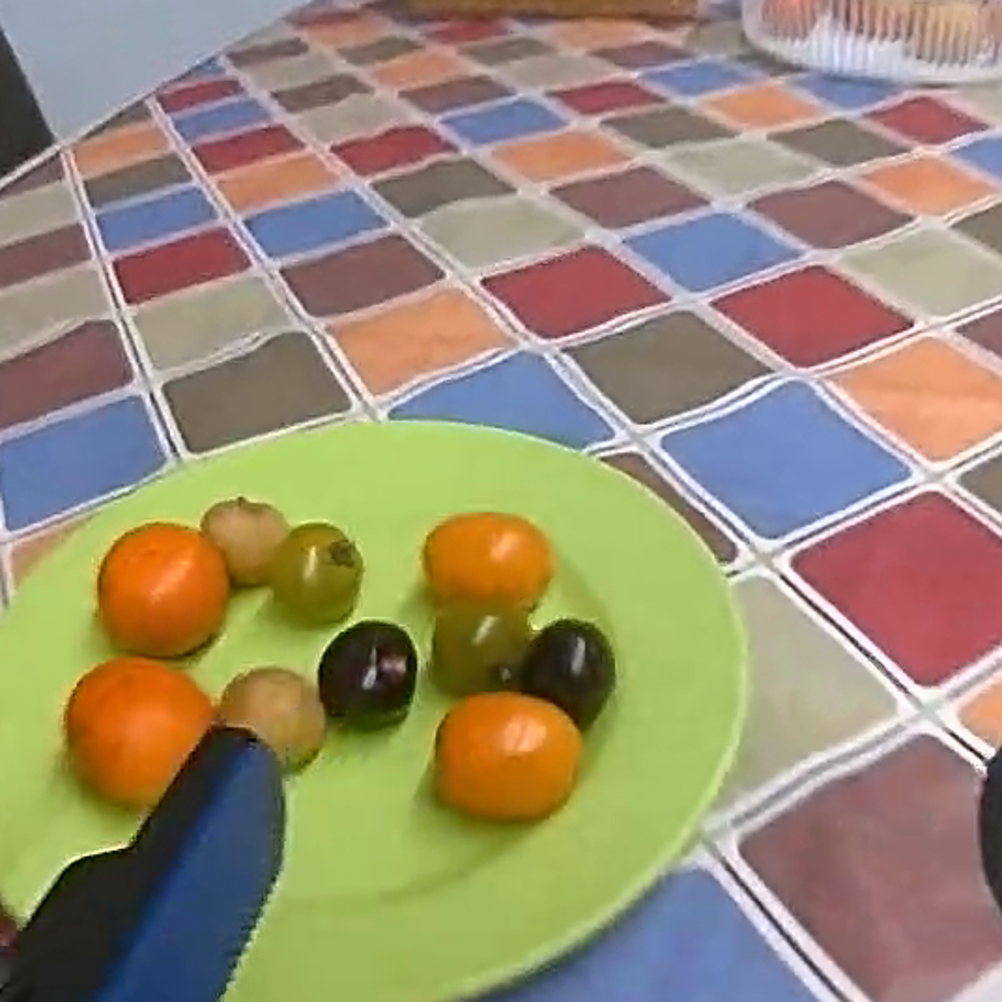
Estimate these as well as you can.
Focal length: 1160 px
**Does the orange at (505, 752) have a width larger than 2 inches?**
no

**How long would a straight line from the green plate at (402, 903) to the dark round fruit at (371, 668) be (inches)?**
around 2.6 inches

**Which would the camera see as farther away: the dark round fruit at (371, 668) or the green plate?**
the dark round fruit

